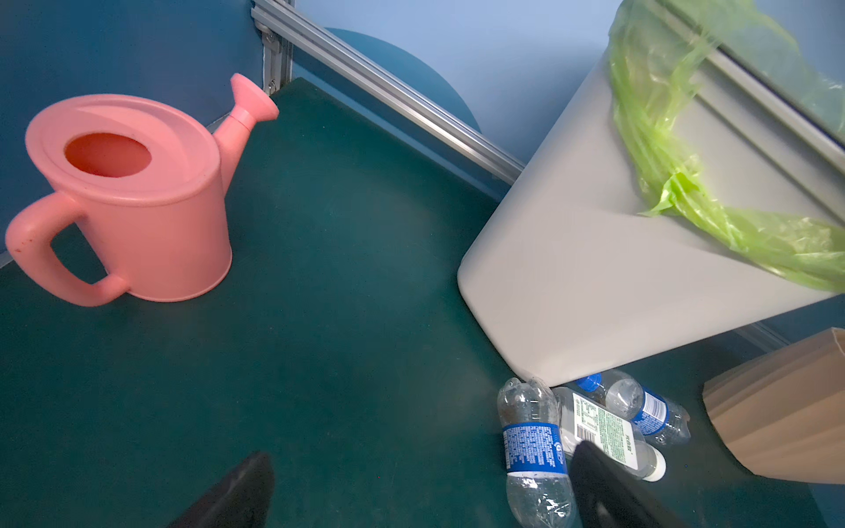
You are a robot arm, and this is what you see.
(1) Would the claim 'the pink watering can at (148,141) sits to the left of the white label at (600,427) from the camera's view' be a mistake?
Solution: no
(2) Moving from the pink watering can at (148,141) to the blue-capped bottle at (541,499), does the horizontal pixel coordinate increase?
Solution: yes
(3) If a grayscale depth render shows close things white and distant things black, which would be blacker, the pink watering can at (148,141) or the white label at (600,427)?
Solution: the white label
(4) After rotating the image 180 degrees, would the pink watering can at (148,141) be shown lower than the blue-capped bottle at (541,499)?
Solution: yes
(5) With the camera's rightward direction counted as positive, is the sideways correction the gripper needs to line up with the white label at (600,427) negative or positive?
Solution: positive
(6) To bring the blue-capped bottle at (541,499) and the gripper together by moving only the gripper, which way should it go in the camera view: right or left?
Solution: right
